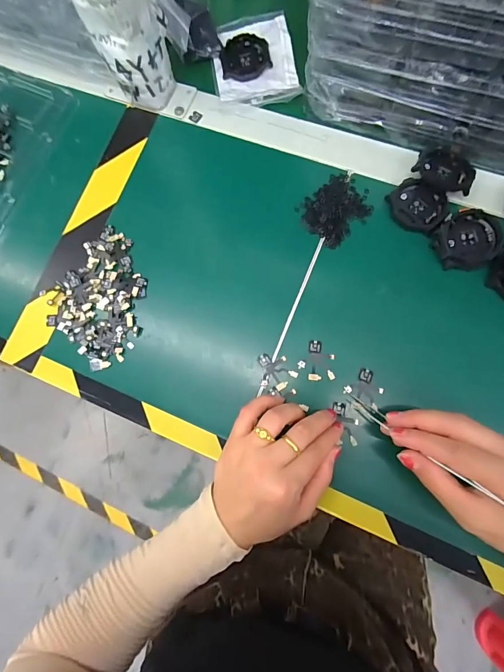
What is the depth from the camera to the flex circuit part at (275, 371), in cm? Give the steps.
Edge pixels: (262, 373), (298, 373)
Physical size parallel to the image plane ≈ 3.2 cm
Size in the image = 298 - 262 = 36 px
Focal length ≈ 350 px
Distance from the camera = focal length * physical size / size in the image = 350 * 3.2 / 36 = 31.1 cm
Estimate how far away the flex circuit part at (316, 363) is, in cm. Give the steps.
Edge pixels: (315, 340), (315, 382)
Physical size parallel to the image plane ≈ 3.7 cm
Size in the image = 382 - 340 = 42 px
Distance from the camera = focal length * physical size / size in the image = 350 * 3.7 / 42 = 30.8 cm
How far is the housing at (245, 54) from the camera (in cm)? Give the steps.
Edge pixels: (218, 58), (270, 58)
Physical size parallel to the image plane ≈ 5.7 cm
Size in the image = 270 - 218 = 52 px
Distance from the camera = focal length * physical size / size in the image = 350 * 5.7 / 52 = 38.4 cm
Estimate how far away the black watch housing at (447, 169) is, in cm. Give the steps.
Edge pixels: (419, 154), (471, 186)
Physical size parallel to the image plane ≈ 5.6 cm
Size in the image = sqrt((471 - 419)^2 + (186 - 154)^2) = 61 px
Distance from the camera = focal length * physical size / size in the image = 350 * 5.6 / 61 = 32.1 cm
